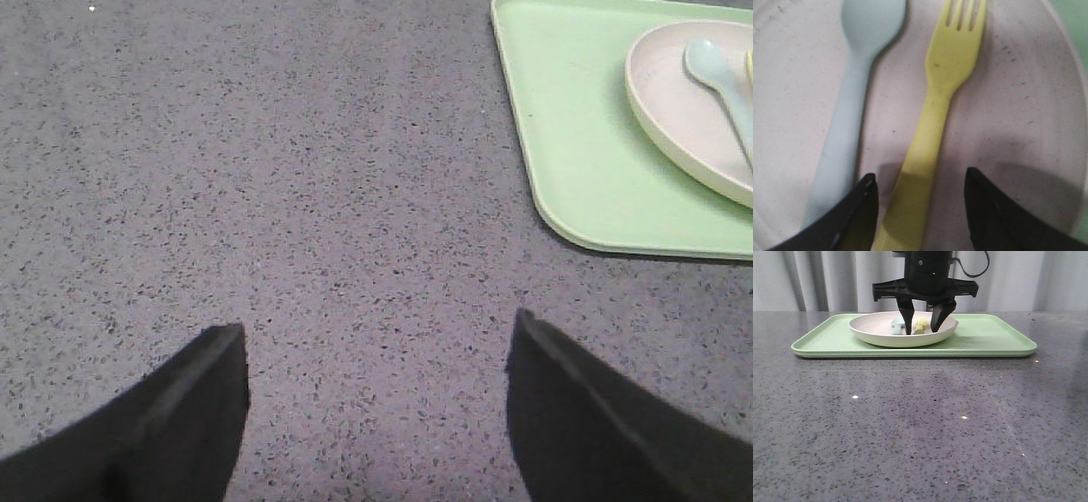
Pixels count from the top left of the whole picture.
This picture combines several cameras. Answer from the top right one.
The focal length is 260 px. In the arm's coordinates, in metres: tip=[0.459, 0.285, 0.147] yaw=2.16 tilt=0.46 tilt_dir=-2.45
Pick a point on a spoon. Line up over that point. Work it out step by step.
Spoon: at (850, 115)
Where the gripper would land: (926, 187)
Offset right in the image ≈ -0.037 m
Offset up in the image ≈ 0.036 m
Image right, in the arm's axes = (cos(yaw), sin(yaw)) = (cos(2.16), sin(2.16)) = (-0.556, 0.831)
Image up, in the arm's axes = (-sin(yaw), cos(yaw)) = (-0.831, -0.556)
Move = offset right * image right + offset up * image up = -0.037 * (-0.556, 0.831) + 0.036 * (-0.831, -0.556) = (-0.009, -0.051) m
New position = tip + move = (0.459, 0.285) + (-0.009, -0.051) = (0.450, 0.234) m
Length of the move = sqrt((-0.009)^2 + (-0.051)^2) = 0.052 m
Already lined up (within 0.02 m)? 0.052 >= 0.02, so no
